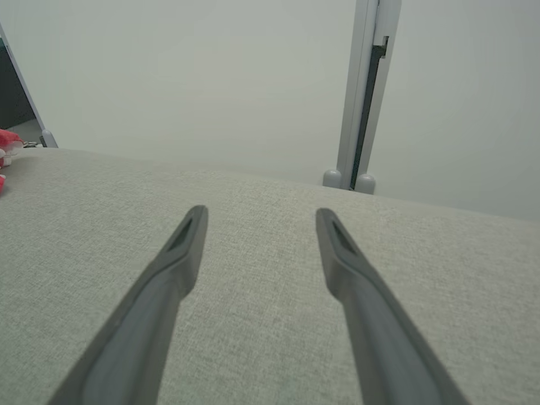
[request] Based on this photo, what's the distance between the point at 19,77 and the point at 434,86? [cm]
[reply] 112.8 centimeters
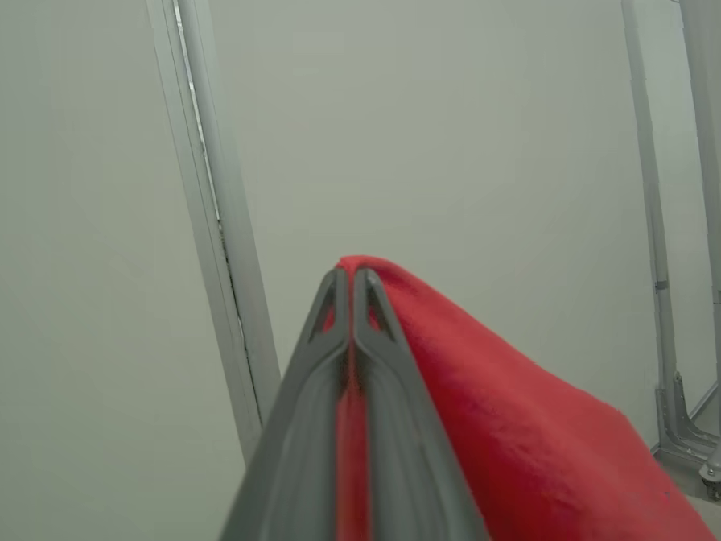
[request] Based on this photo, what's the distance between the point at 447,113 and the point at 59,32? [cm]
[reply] 51.4 centimeters
